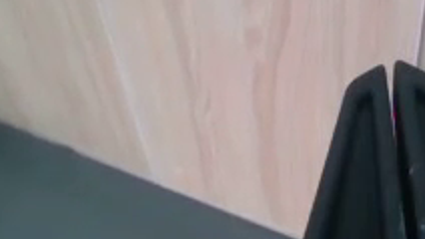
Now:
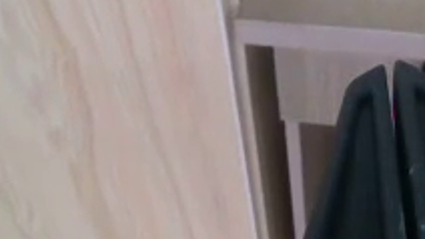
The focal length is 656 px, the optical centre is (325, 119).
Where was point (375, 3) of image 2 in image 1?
out of view
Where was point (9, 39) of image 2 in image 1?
out of view
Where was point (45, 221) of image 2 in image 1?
[217, 116]
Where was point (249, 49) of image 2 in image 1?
out of view
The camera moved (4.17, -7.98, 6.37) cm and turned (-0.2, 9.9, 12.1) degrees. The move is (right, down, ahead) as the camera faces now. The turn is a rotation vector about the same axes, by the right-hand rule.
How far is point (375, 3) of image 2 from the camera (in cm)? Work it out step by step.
Same point in image 1: out of view, so can't triangulate
Estimated depth ~ 53.0 cm
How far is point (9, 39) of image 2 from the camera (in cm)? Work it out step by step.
Same point in image 1: out of view, so can't triangulate
Estimated depth ~ 54.2 cm
